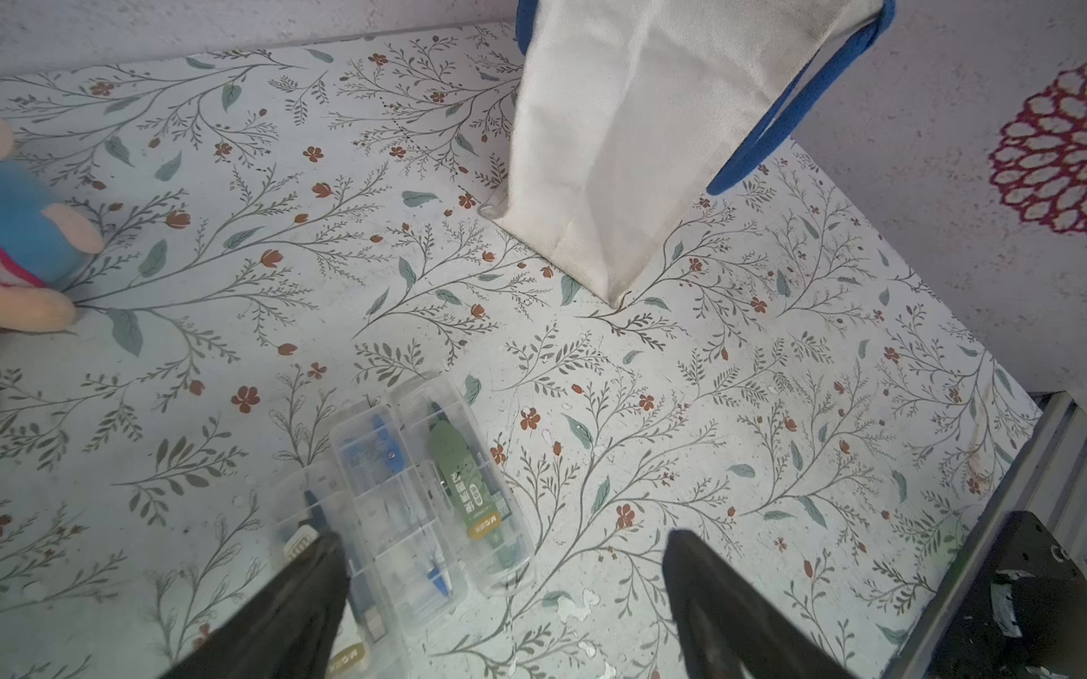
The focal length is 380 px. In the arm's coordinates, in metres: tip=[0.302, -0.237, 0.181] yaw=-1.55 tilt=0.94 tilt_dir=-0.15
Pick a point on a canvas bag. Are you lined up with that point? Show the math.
Canvas bag: pixel (658, 86)
Spot straight below the gripper: (463, 539)
Error right in the image ≈ 0.087 m
Error up in the image ≈ 0.217 m
Image right, in the arm's axes = (cos(yaw), sin(yaw)) = (cos(-1.55), sin(-1.55)) = (0.021, -1.000)
Image up, in the arm's axes = (-sin(yaw), cos(yaw)) = (1.000, 0.021)
Move = error right * image right + error up * image up = 0.087 * (0.021, -1.000) + 0.217 * (1.000, 0.021) = (0.219, -0.082) m
New position = tip + move = (0.302, -0.237) + (0.219, -0.082) = (0.521, -0.319) m
Distance to move = sqrt(0.219^2 + (-0.082)^2) = 0.234 m
Lined up (within 0.02 m)? 0.234 >= 0.02, so no
